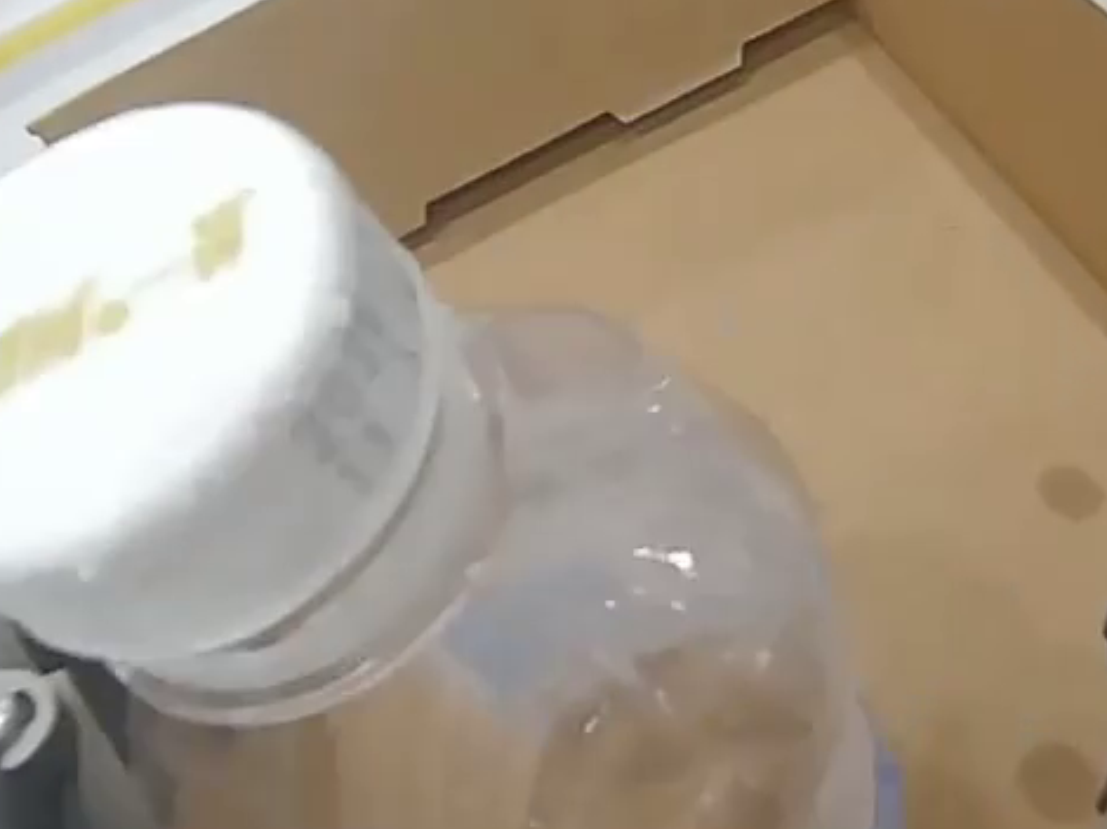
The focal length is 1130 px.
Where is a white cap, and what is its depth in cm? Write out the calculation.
Pixel: (166, 375)
Endpoints: (29, 630), (301, 136)
Size in pixels = √((301 − 29)² + (630 − 136)²) = 564 px
Physical size ≈ 2.9 cm
Depth = focal length × physical size / size in pixels = 1130 × 2.9 / 564 = 5.8 cm
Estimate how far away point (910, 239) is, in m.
0.267
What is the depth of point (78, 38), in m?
1.962
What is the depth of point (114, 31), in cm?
194.0
